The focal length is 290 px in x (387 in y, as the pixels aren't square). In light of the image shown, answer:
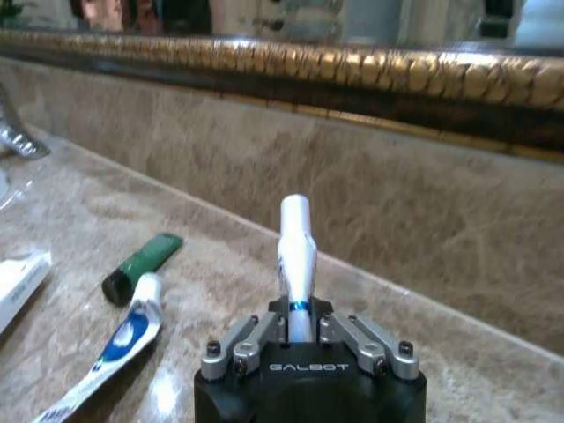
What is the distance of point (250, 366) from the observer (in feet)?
0.420

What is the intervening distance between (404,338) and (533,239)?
11.9 cm

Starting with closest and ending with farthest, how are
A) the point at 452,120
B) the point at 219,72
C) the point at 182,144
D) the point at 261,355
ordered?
the point at 261,355
the point at 452,120
the point at 219,72
the point at 182,144

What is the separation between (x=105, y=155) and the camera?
0.578 metres

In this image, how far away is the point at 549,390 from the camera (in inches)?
8.90

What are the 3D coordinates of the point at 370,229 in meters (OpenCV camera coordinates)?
(0.091, 0.008, 0.303)

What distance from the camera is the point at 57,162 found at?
579mm

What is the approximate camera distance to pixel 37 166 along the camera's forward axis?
0.569 metres

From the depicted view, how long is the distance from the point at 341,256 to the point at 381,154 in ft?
0.338

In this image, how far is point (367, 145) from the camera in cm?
27.7

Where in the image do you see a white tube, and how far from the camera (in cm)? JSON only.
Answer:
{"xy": [296, 256], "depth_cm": 21.5}

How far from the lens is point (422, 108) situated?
0.238 meters

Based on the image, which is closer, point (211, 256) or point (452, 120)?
point (452, 120)

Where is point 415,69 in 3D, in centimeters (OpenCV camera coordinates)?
(10.2, -8.7, 22.1)

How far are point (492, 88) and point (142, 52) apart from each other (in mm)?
407

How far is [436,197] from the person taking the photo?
0.258m

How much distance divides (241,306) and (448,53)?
248 millimetres
